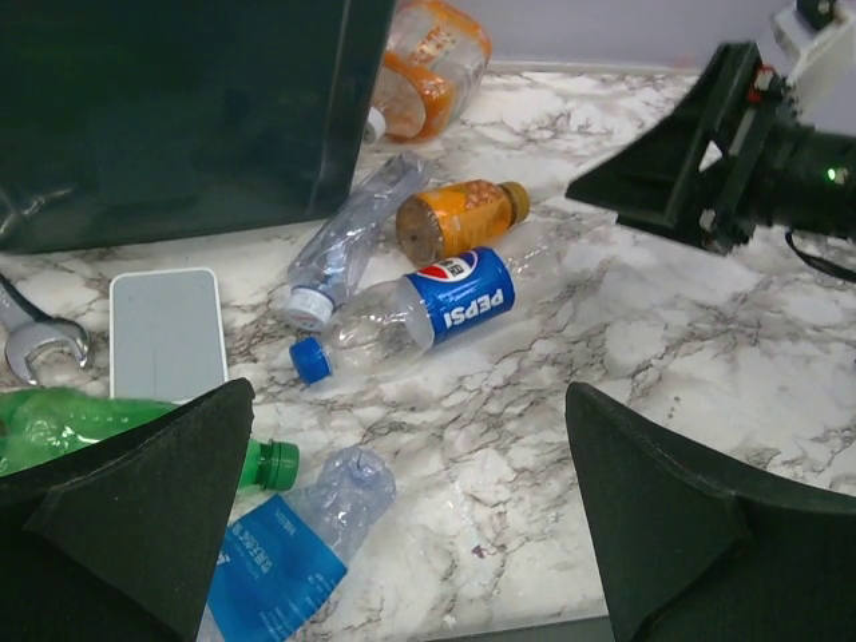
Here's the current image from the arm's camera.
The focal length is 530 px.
What advance is still needed to bring the fingertips level with the green bottle?
approx. 5.3 centimeters

Looking at the image, does the green bottle sit to the right of the end effector? Write 1 for yes and 0 for no.
0

